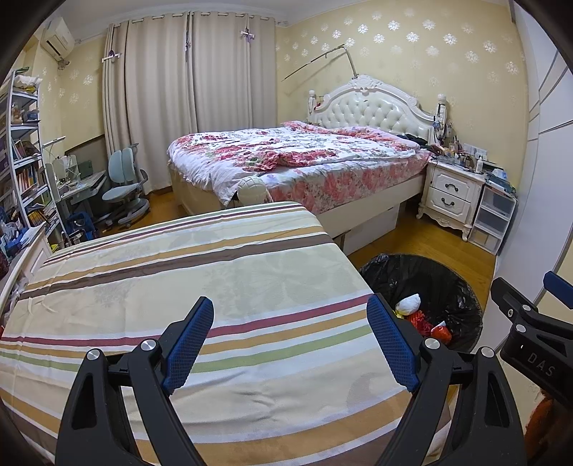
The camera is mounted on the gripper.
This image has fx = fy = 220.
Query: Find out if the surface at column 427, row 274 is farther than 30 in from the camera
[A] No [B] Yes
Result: [A]
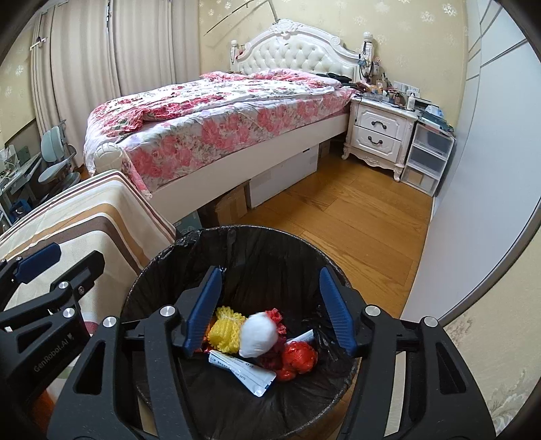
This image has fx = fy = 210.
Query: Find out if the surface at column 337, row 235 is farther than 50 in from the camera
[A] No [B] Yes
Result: [A]
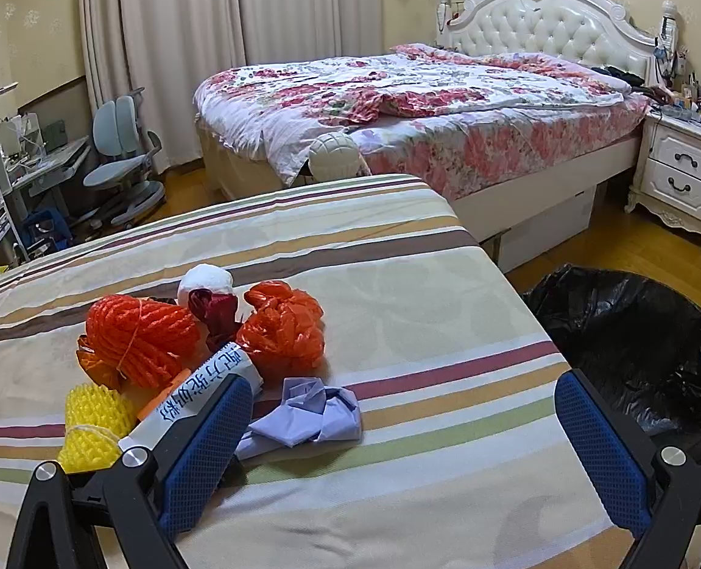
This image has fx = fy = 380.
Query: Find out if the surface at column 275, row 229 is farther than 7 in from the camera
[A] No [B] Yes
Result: [B]
